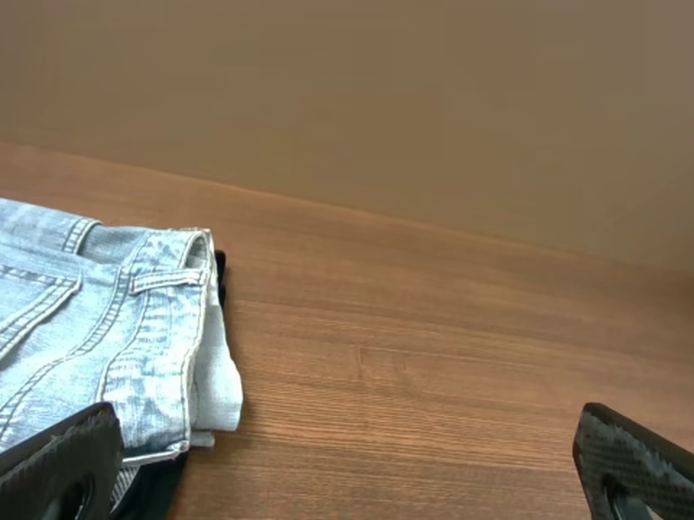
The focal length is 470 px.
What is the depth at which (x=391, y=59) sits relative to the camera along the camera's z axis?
53.0 centimetres

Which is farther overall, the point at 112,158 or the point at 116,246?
the point at 112,158

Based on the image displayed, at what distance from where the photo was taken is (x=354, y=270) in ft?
1.616

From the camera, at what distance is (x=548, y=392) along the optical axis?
396mm

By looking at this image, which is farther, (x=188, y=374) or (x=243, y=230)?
(x=243, y=230)

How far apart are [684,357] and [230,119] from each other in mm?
577

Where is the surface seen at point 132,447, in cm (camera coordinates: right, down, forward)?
(-9.5, 8.3, 20.8)

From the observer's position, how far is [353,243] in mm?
543

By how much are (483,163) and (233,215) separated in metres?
0.320

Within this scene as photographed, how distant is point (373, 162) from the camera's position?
1.955 feet

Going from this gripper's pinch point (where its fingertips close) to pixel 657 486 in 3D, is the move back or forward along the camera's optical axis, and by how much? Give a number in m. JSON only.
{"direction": "back", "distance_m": 0.025}

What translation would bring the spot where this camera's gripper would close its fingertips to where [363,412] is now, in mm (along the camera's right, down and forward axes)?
(11, 73, 233)

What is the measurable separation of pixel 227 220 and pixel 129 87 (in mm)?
193

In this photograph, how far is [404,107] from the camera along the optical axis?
1.837ft

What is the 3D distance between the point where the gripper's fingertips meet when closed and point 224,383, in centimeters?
20.1

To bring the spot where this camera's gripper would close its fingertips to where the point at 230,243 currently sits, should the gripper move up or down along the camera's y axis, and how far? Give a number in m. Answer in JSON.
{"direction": "up", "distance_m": 0.051}

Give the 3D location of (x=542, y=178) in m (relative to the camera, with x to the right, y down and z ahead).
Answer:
(0.259, -0.108, 0.616)

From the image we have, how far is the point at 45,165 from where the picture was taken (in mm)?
530

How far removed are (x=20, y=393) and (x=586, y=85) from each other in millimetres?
613

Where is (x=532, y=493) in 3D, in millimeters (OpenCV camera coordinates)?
(122, 153, 303)

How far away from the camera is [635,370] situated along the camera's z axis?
1.500ft

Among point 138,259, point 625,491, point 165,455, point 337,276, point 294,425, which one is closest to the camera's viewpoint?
point 625,491

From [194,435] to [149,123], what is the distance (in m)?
0.417

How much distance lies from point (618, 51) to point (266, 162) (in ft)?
1.422

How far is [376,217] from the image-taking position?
0.622 meters

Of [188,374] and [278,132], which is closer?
[188,374]

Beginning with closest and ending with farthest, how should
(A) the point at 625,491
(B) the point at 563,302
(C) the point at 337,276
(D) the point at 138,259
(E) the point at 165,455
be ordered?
(A) the point at 625,491, (E) the point at 165,455, (D) the point at 138,259, (C) the point at 337,276, (B) the point at 563,302
